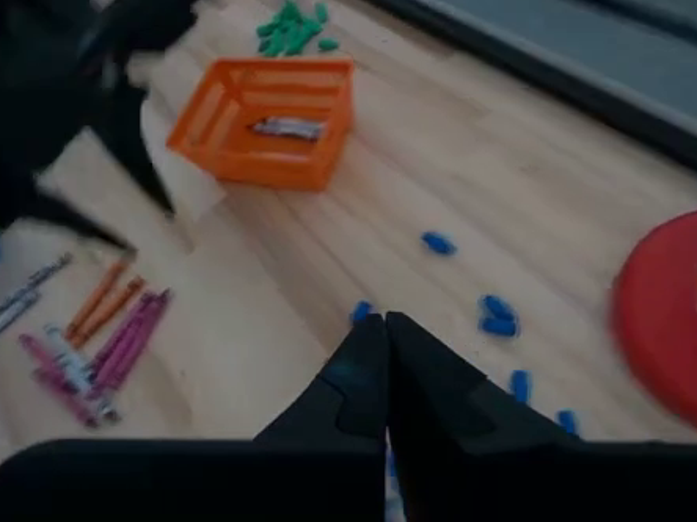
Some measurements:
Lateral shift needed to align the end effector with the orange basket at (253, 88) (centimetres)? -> 8.8 cm left.
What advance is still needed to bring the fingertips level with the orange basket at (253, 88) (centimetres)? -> 42.8 cm.
